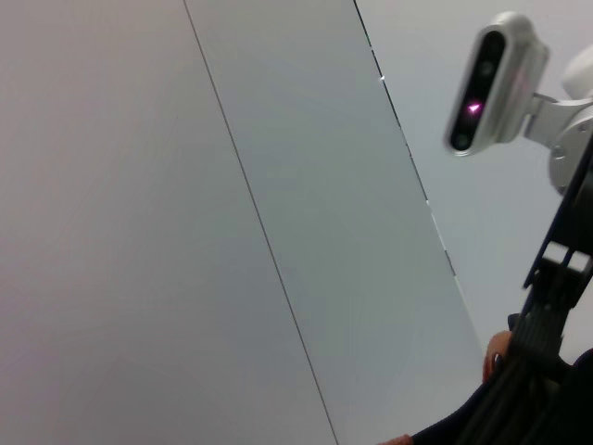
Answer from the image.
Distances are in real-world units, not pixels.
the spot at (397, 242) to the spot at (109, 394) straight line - 48.9 cm
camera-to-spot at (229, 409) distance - 53.6 cm
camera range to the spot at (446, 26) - 84.4 cm
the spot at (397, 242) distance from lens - 83.0 cm
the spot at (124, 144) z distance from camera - 54.0 cm
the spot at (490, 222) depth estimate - 89.3 cm
